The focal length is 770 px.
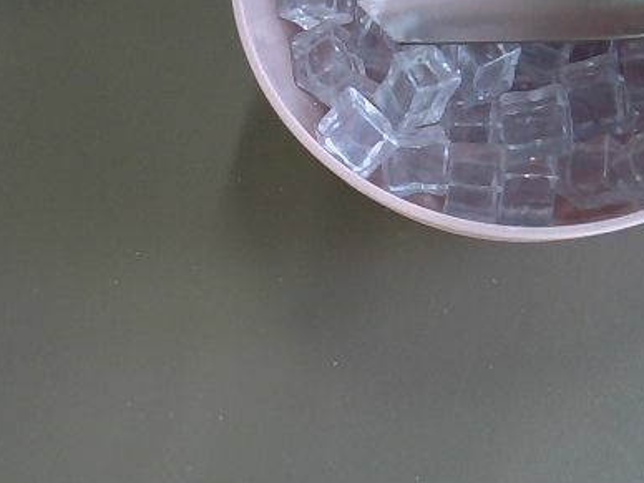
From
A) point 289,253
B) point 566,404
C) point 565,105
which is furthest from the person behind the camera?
point 289,253

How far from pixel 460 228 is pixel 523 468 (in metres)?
0.127

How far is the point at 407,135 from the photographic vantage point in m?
0.291

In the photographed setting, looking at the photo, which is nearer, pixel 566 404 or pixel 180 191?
pixel 566 404

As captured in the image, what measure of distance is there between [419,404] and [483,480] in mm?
41

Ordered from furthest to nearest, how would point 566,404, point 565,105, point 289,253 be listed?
1. point 289,253
2. point 566,404
3. point 565,105

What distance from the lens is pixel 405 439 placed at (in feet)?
1.051

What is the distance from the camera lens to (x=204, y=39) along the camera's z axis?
1.225ft

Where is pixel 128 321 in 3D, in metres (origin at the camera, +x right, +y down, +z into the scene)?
(-0.087, 0.036, 0.347)

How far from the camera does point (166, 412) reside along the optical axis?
336 mm

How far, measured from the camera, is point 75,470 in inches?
13.21

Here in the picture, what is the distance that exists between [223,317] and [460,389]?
10.9 centimetres

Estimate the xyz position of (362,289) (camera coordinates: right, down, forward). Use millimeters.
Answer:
(18, 21, 337)

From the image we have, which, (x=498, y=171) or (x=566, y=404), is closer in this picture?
(x=498, y=171)

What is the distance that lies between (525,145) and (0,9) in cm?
27.0

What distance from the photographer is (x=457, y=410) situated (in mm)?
320

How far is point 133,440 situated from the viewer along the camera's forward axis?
1.100 feet

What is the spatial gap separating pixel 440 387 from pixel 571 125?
12.0 centimetres

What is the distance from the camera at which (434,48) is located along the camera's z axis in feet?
0.943

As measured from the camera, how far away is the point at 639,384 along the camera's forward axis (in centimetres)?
31.3

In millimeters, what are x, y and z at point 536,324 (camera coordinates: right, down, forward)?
(92, 35, 324)

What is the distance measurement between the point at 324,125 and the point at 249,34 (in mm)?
43

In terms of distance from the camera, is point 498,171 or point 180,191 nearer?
point 498,171
